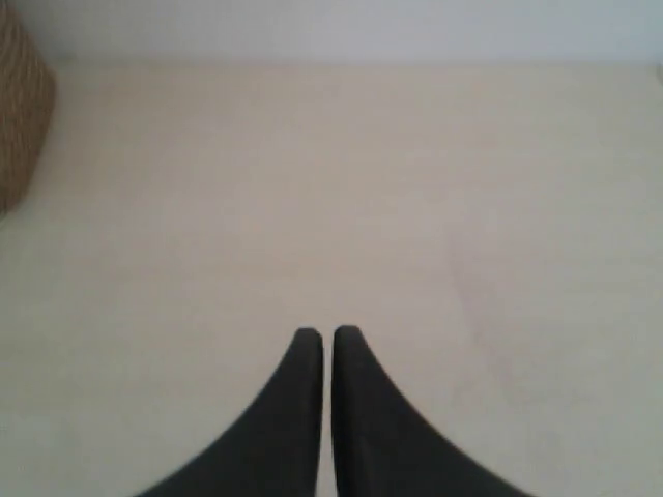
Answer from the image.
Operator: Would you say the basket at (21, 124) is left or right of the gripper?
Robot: left
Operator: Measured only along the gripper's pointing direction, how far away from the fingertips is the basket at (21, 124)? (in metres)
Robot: 0.281 metres
